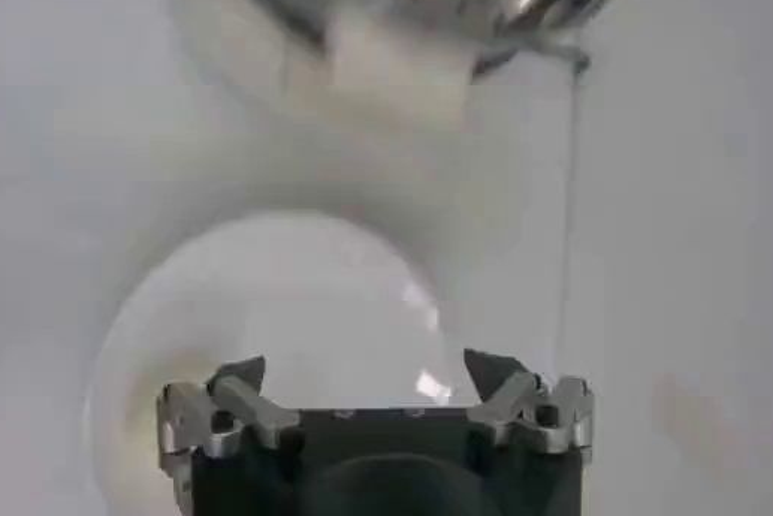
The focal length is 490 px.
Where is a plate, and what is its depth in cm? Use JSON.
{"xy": [266, 295], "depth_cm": 41.8}
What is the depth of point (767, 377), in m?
0.36
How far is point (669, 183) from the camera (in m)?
0.45
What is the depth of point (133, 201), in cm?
38.0
